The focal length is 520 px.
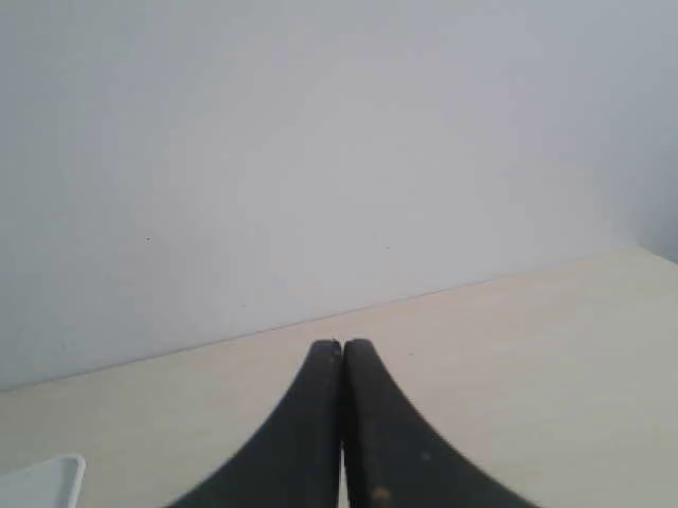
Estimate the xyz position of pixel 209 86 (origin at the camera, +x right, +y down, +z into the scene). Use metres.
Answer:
(-0.152, -0.176, 0.621)

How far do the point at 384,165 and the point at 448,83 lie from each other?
12.7cm

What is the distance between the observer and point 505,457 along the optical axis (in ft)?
1.37

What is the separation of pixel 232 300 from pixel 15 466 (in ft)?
0.99

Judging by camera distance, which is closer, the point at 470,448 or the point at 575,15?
the point at 470,448

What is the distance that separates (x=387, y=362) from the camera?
58.2cm

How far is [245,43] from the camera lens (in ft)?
1.99

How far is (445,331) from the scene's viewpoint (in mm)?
625

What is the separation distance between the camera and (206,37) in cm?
60.0

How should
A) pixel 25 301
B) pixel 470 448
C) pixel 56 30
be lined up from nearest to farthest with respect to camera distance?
pixel 470 448
pixel 56 30
pixel 25 301

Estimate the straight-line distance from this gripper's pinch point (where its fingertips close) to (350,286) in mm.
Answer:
618

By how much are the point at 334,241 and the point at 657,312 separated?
1.268 feet

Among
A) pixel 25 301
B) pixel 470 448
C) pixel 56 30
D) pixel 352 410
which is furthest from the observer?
pixel 25 301

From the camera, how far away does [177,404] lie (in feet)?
1.91

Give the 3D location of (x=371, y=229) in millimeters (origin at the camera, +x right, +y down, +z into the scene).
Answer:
(46, -8, 707)

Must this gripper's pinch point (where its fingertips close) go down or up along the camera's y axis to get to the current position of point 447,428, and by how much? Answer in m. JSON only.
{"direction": "down", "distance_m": 0.137}

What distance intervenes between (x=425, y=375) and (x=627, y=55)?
46.3 cm

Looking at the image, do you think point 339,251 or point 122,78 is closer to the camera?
point 122,78

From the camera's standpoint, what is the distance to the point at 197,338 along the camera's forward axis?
746mm

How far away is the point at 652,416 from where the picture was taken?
1.419ft

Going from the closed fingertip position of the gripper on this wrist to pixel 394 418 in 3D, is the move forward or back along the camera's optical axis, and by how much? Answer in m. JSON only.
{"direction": "back", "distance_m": 0.037}

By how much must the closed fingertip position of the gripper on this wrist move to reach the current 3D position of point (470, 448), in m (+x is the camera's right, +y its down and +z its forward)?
(0.109, 0.143, 0.315)

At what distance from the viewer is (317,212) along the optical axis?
692mm

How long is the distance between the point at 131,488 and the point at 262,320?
0.31 meters

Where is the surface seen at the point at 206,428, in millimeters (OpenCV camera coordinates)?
(-131, 194, 526)

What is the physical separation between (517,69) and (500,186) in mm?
149

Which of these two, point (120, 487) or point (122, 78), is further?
point (122, 78)
